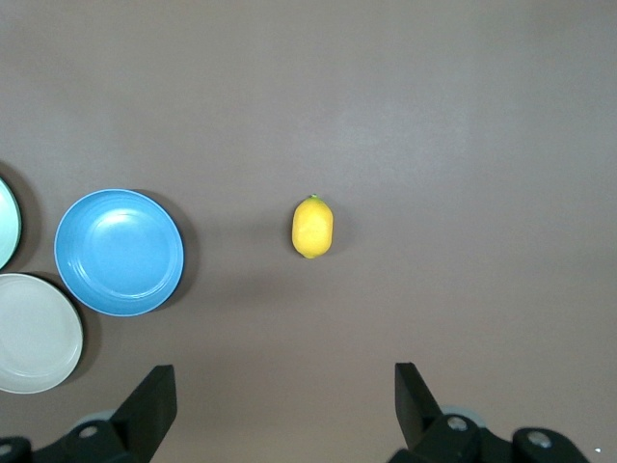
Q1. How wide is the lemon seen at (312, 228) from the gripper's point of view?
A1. Around 58 millimeters

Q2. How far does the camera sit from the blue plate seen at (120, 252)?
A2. Around 584 millimeters

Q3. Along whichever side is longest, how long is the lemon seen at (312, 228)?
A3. Around 93 millimeters

